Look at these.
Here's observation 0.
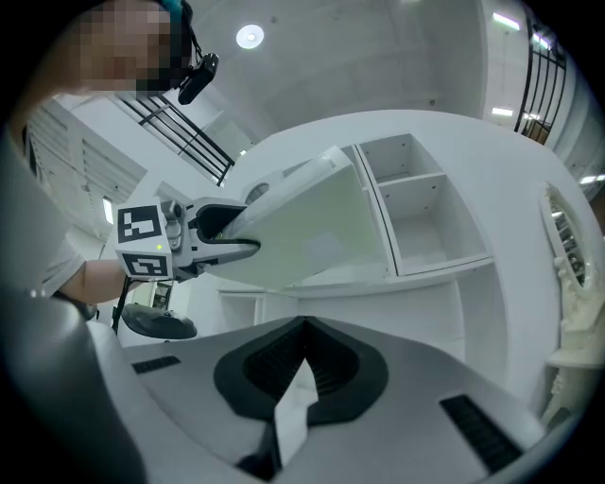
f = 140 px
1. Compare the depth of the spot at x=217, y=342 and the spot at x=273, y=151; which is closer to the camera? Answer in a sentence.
Measured from the camera, the closer of the spot at x=217, y=342 and the spot at x=273, y=151 is the spot at x=217, y=342.
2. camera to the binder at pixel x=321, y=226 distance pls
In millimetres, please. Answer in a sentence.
The depth of the binder at pixel x=321, y=226 is 202 millimeters.
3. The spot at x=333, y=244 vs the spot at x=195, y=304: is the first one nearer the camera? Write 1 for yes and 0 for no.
1
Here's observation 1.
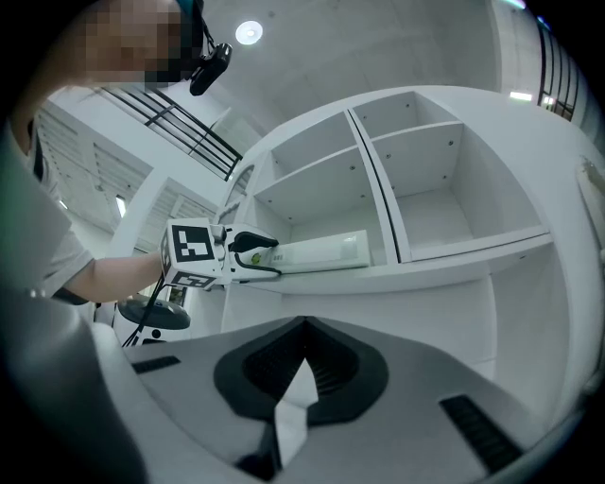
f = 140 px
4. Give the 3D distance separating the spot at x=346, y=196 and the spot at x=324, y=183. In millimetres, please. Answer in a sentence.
Going straight from the spot at x=346, y=196 to the spot at x=324, y=183 covers 97 millimeters.
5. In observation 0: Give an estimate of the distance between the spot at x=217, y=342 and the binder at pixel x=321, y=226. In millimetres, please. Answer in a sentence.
The binder at pixel x=321, y=226 lies at a distance from the spot at x=217, y=342 of about 176 millimeters.
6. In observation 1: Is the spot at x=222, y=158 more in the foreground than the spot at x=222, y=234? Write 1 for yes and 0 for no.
0
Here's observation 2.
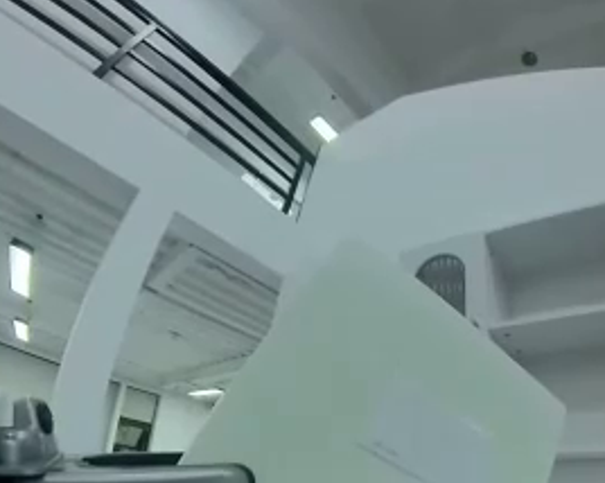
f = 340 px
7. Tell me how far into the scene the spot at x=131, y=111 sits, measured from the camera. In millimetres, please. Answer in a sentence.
Relative to the camera, the spot at x=131, y=111 sits at a depth of 1993 millimeters.
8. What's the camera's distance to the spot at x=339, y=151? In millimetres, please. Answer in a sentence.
The camera sees the spot at x=339, y=151 at a depth of 2766 millimeters.
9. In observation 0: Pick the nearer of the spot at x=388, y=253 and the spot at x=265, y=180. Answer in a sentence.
Of the spot at x=388, y=253 and the spot at x=265, y=180, the shallower in depth is the spot at x=388, y=253.
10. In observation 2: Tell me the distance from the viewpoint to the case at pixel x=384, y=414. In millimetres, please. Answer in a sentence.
From the look of it, the case at pixel x=384, y=414 is 174 millimeters from the camera.
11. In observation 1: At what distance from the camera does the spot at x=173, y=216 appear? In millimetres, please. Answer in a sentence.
The distance between the camera and the spot at x=173, y=216 comes out to 2221 millimeters.
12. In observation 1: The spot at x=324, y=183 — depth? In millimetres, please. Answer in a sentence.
In camera coordinates, the spot at x=324, y=183 has a depth of 435 millimeters.
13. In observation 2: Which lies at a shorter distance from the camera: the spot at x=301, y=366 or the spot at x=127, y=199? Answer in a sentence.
For the spot at x=301, y=366 versus the spot at x=127, y=199, closer to the camera is the spot at x=301, y=366.
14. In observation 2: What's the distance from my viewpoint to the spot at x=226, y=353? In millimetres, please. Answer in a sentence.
From where the picture was taken, the spot at x=226, y=353 is about 4143 millimeters away.
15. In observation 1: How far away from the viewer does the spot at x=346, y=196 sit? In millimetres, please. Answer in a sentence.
Measured from the camera, the spot at x=346, y=196 is 477 millimeters away.
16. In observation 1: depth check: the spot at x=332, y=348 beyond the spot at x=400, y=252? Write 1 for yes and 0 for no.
0
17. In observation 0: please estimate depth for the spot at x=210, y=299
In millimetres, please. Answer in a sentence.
The range from the camera to the spot at x=210, y=299 is 1042 millimeters.
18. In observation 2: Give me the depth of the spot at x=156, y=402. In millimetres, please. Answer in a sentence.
The distance between the camera and the spot at x=156, y=402 comes out to 6688 millimeters.
